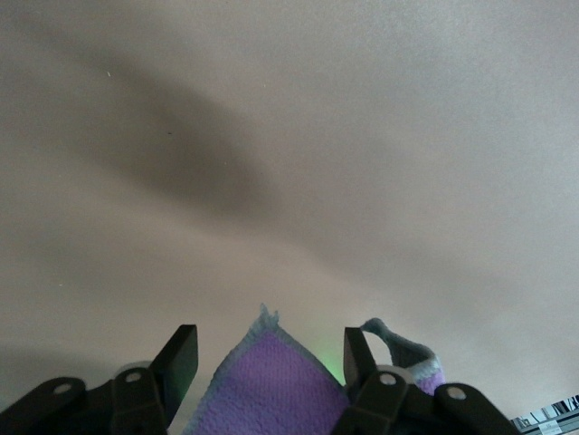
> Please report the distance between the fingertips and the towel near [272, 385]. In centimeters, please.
about 2.2 cm
